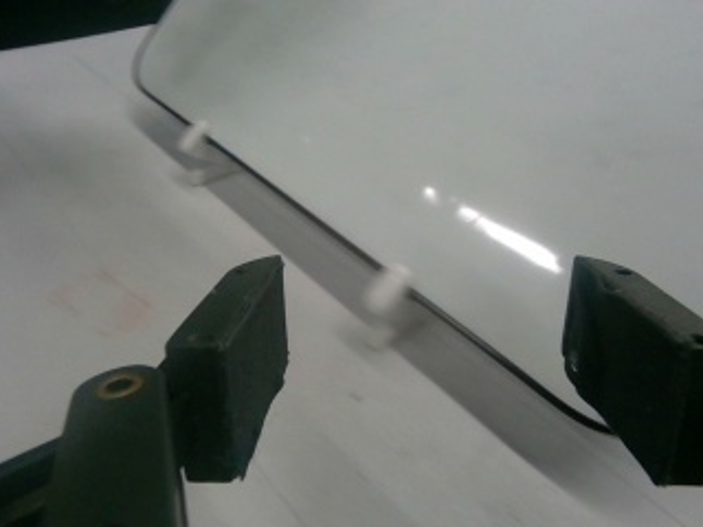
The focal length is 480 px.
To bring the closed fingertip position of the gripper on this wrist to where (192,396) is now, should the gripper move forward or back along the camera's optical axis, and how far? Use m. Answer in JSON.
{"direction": "back", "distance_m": 0.041}

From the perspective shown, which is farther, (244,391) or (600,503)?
(600,503)

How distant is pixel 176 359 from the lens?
69 mm

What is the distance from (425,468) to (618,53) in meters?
0.172

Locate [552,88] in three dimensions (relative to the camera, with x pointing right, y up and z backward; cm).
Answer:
(8.1, 7.0, -18.5)

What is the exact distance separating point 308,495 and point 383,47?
0.204 meters

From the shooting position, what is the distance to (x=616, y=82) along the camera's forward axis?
0.173 m

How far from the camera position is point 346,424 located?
0.605 feet

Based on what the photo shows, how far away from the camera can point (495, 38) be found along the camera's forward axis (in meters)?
0.205

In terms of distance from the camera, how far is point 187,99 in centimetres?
31.0

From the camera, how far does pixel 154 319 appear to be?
0.227 meters

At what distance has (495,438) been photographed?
17.8cm

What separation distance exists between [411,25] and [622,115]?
11.3 centimetres

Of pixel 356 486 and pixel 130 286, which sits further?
pixel 130 286

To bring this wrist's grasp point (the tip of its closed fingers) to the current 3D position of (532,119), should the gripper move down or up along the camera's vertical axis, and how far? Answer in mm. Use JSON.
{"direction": "up", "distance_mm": 64}

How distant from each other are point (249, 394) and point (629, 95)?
0.171 meters

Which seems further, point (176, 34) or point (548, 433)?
point (176, 34)

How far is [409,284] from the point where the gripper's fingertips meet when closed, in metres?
0.082

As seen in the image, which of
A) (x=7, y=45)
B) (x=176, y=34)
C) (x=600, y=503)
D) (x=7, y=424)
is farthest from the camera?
(x=7, y=45)

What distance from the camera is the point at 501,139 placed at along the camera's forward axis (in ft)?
0.627

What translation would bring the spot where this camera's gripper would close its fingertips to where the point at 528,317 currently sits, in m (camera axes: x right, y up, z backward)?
(0.047, -0.013, -0.056)

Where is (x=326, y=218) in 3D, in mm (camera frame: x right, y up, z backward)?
(-11, 21, -227)

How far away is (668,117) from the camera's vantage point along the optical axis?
0.160m

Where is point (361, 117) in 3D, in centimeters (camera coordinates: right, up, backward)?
(0.5, 7.1, -23.3)

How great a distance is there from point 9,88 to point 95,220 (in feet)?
0.729

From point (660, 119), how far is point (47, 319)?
0.268m

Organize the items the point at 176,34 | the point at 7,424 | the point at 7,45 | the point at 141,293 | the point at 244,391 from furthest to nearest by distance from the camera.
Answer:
1. the point at 7,45
2. the point at 176,34
3. the point at 141,293
4. the point at 7,424
5. the point at 244,391
